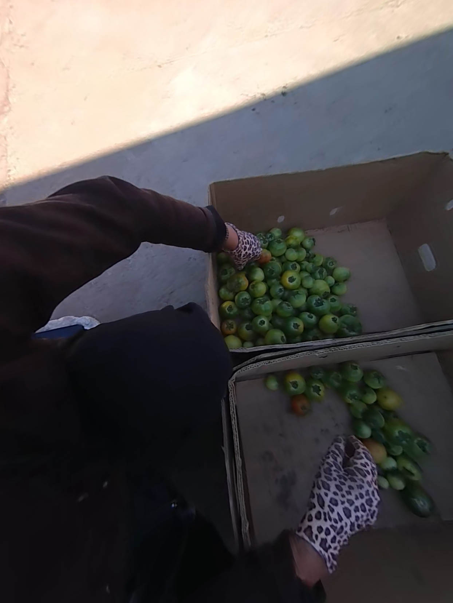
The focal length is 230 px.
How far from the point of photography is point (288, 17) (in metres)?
1.019

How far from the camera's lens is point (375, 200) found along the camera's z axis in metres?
0.599

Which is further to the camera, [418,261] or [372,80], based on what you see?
[372,80]

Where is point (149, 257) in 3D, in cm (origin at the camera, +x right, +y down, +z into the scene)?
(-22.7, -13.0, 67.7)

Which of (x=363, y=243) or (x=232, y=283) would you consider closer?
(x=232, y=283)

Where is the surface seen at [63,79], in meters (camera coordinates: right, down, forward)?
(-0.730, -1.000, 1.025)

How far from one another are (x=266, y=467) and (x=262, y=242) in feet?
1.661

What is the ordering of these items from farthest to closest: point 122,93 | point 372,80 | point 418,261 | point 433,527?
1. point 122,93
2. point 372,80
3. point 418,261
4. point 433,527

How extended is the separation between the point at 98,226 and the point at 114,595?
1.191 feet

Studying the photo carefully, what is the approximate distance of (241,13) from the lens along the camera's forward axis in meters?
1.042

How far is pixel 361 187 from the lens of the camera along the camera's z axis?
0.553 meters

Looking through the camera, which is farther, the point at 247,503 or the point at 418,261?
the point at 418,261

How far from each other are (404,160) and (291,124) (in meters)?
0.491

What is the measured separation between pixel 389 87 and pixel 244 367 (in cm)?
119.2

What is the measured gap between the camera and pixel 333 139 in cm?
79.3

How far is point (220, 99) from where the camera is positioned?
2.917 ft

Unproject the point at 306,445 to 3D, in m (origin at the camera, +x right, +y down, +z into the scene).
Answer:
(0.172, 0.309, 0.488)

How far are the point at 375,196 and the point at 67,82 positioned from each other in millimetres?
1369

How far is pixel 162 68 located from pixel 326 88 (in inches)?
27.16

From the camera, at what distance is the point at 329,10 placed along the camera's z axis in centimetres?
103.2

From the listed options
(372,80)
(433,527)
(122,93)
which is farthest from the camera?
(122,93)

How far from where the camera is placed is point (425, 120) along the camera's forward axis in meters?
0.832

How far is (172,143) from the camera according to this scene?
0.810 meters
